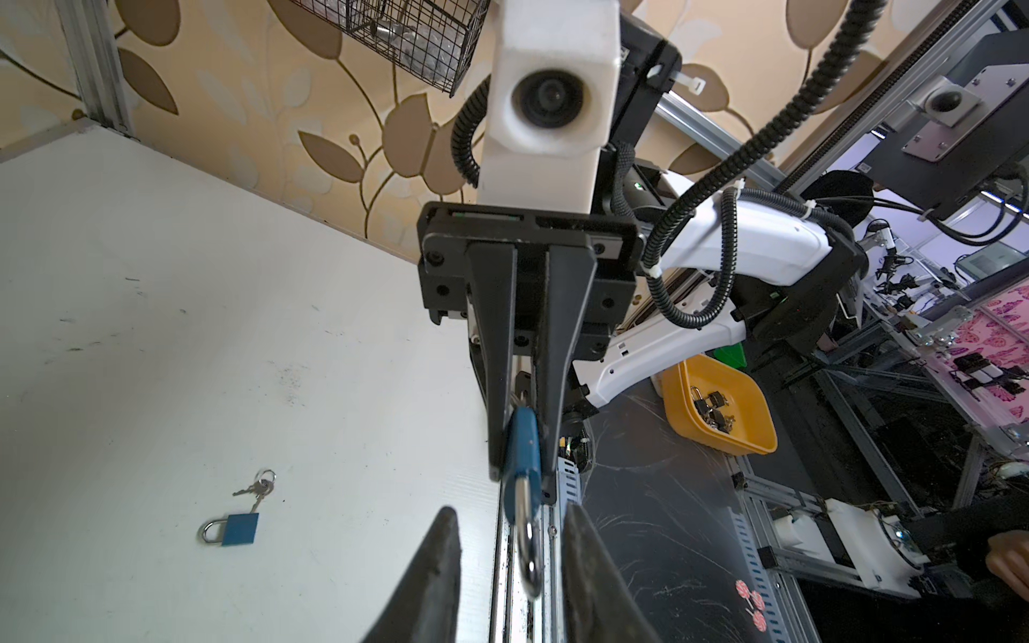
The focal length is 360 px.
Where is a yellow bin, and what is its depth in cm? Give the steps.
Position in the image: (702, 371)
Endpoints: (661, 383), (774, 427)
Span in the image = sqrt((774 - 661)^2 + (427 - 383)^2) = 121 px
Actual span ≈ 25.3 cm
Depth = focal length * actual span / span in the image = 360 * 25.3 / 121 = 75.3 cm
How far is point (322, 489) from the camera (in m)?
0.394
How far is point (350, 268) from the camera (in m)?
0.595
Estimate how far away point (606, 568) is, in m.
0.071
